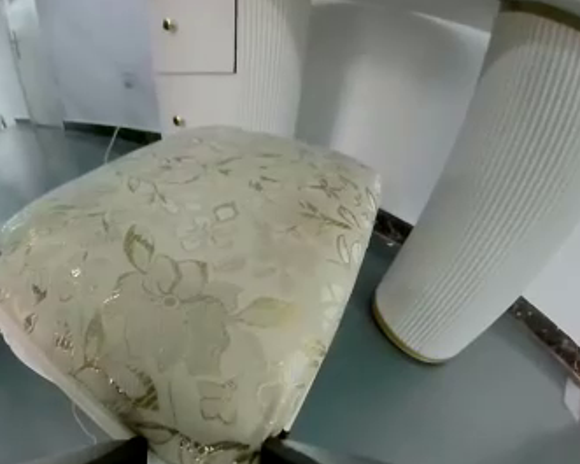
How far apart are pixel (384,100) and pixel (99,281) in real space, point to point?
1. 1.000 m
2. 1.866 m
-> 1. 1.000 m
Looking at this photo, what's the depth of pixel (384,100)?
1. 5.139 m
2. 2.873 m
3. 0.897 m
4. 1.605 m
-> 3. 0.897 m
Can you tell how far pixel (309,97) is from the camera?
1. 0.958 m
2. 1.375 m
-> 1. 0.958 m
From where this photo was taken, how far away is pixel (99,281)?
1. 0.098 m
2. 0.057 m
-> 1. 0.098 m
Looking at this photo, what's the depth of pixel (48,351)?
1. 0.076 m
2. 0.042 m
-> 1. 0.076 m
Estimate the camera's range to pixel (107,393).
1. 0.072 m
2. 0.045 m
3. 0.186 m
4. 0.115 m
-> 1. 0.072 m
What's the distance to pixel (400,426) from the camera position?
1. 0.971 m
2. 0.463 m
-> 2. 0.463 m
